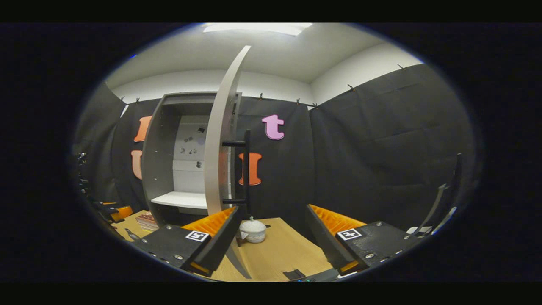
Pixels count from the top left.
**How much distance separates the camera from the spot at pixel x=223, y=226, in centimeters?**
9.2 centimeters

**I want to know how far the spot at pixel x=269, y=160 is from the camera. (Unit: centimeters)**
115.6 centimeters

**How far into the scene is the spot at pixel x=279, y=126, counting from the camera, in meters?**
1.274 meters

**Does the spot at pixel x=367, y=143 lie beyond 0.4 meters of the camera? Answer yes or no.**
yes

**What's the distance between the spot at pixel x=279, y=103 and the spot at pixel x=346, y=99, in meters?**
0.715 meters

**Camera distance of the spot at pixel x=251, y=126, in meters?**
1.223 meters

